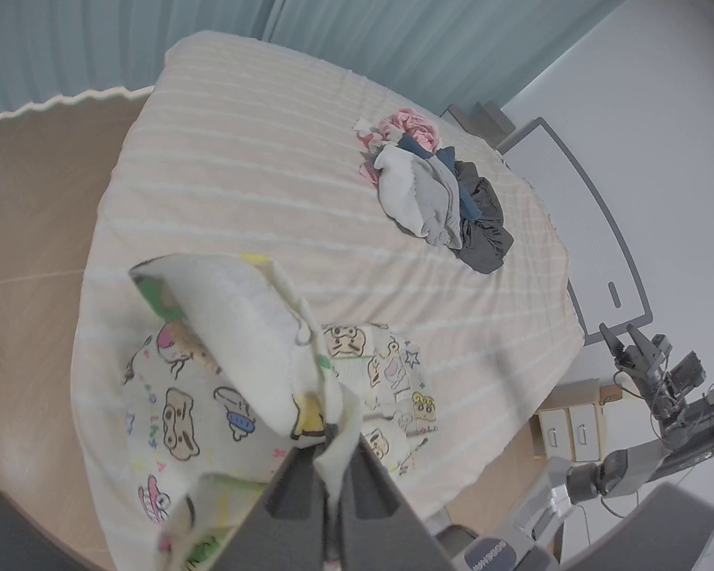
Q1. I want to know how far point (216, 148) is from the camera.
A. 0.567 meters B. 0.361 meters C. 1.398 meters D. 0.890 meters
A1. B. 0.361 meters

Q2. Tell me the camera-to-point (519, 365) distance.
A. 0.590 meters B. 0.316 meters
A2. A. 0.590 meters

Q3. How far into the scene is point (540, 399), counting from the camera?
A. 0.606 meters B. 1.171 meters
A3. A. 0.606 meters

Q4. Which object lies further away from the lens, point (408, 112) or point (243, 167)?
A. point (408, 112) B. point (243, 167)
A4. A. point (408, 112)

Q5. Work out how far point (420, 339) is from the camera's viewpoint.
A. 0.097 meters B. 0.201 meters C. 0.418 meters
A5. C. 0.418 meters

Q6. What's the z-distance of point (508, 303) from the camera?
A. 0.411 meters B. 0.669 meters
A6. B. 0.669 meters

